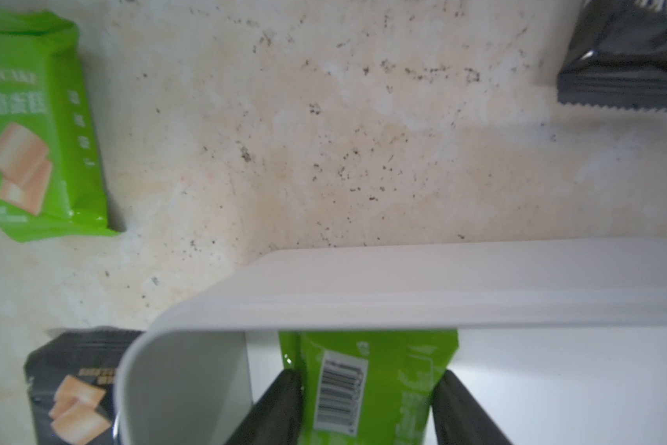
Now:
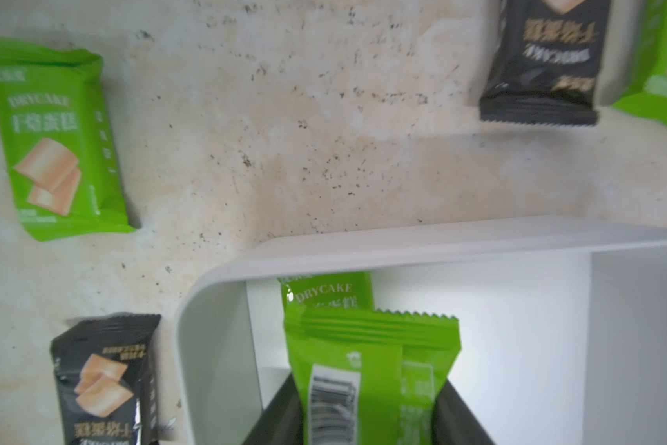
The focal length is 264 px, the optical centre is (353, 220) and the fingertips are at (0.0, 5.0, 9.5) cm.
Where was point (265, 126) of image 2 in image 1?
[268, 110]
